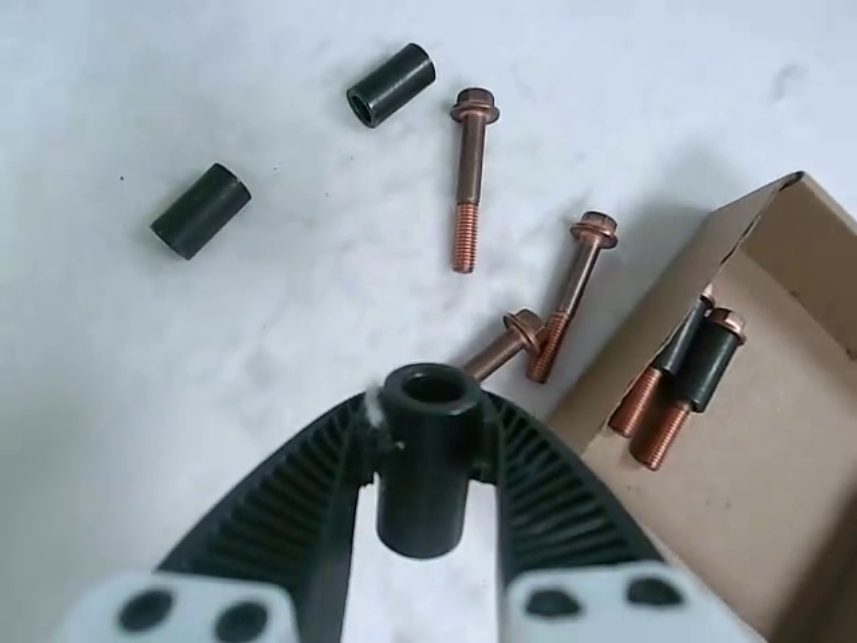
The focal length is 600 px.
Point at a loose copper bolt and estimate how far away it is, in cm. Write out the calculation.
Pixel: (469, 181)
Edge pixels: (475, 87), (475, 265)
Size in pixels = 265 - 87 = 178 px
Real size ≈ 7.3 cm
Distance from the camera = focal length * real size / size in pixels = 600 * 7.3 / 178 = 24.6 cm
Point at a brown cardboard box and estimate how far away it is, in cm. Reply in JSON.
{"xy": [804, 444], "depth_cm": 27.1}
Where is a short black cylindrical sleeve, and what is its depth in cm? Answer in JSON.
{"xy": [429, 489], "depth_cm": 11.9}
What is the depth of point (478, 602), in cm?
23.0
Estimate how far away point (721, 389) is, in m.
0.266
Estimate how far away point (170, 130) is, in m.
0.235
